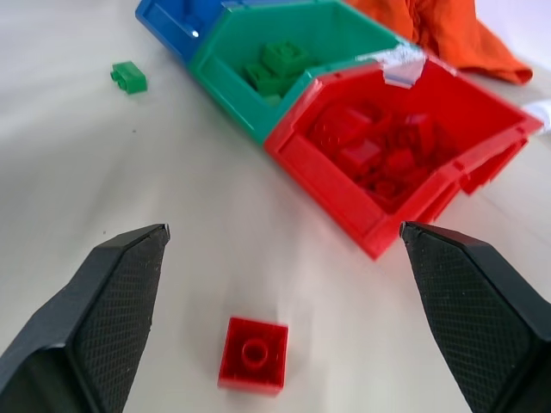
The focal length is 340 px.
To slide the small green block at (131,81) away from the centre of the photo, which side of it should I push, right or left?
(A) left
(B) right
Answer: (B)
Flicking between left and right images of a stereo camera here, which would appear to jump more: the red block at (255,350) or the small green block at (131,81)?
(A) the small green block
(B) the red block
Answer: (B)
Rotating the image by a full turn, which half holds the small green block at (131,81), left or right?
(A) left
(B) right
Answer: (A)
